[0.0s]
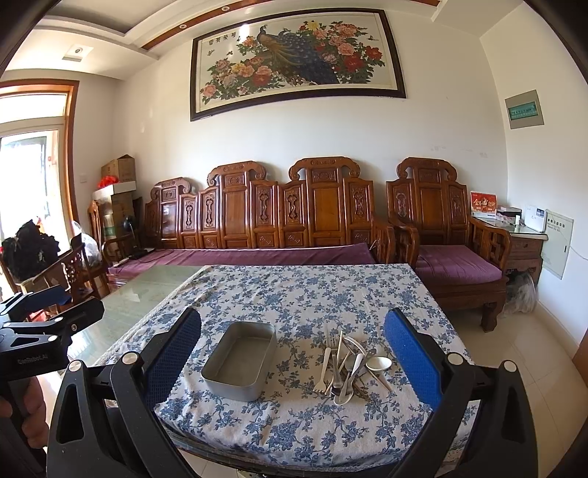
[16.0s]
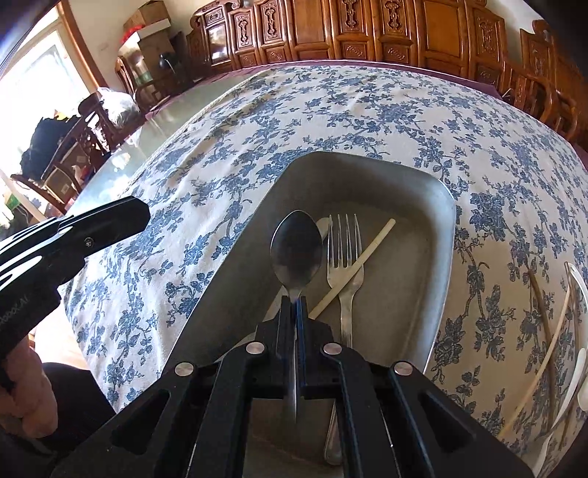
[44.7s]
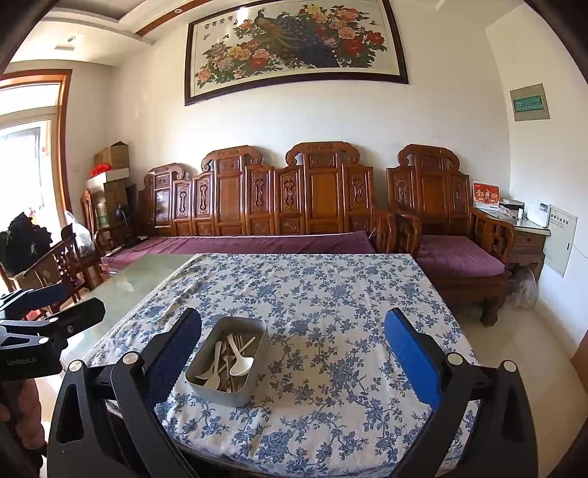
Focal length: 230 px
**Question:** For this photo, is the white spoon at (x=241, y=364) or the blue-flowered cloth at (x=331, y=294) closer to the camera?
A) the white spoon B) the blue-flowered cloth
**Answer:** A

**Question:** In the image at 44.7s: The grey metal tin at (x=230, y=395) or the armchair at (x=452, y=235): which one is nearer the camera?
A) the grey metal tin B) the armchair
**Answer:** A

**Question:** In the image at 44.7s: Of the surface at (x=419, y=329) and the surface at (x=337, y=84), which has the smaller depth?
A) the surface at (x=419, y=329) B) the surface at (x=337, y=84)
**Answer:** A

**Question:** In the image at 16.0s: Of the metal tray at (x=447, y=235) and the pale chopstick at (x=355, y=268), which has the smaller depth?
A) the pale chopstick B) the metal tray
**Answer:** B

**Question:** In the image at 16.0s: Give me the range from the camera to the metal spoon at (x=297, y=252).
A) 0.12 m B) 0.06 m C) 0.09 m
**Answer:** A

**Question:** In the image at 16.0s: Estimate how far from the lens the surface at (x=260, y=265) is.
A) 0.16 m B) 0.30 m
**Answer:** A

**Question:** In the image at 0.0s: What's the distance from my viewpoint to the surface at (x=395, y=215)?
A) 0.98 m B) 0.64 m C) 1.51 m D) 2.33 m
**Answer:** C

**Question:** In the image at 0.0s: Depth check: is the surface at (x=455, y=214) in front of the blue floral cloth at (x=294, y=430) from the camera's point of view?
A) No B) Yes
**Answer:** A

